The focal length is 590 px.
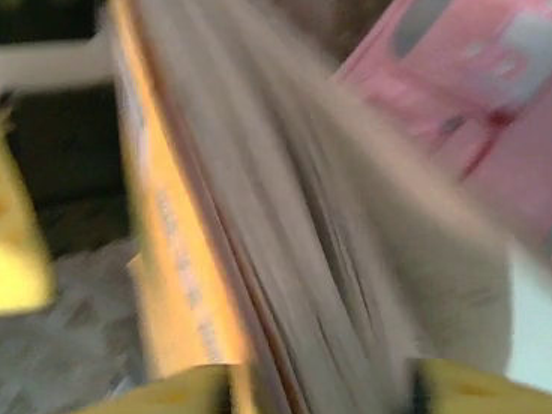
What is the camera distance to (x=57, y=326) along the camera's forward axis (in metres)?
0.794

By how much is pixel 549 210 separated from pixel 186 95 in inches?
10.64

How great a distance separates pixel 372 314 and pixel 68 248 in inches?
6.86

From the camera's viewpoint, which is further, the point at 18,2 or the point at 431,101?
the point at 431,101

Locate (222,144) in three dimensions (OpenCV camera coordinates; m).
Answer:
(-0.011, -0.013, 0.118)

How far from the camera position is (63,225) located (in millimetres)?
240

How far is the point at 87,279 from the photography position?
79.4 cm

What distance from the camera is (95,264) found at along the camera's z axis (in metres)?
0.793

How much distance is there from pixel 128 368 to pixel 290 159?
778 mm

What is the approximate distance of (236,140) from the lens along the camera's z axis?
118mm

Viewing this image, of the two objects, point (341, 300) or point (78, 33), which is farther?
point (78, 33)

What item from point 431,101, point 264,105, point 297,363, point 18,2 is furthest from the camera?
point 431,101

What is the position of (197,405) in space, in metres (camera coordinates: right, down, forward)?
(-0.010, 0.025, 0.078)

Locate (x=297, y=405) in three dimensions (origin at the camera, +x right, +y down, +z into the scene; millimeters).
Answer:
(4, 31, 93)

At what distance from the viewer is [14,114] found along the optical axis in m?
0.214

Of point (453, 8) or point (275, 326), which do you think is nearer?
point (275, 326)

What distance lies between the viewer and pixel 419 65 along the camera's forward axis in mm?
481

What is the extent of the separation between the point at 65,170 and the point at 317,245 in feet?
0.510

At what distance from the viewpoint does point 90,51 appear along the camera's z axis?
0.714ft

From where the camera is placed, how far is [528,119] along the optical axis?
375 mm

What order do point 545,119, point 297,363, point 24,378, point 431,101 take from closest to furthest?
1. point 297,363
2. point 545,119
3. point 431,101
4. point 24,378

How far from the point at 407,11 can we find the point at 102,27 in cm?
36.9

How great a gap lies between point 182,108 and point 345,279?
4.9cm
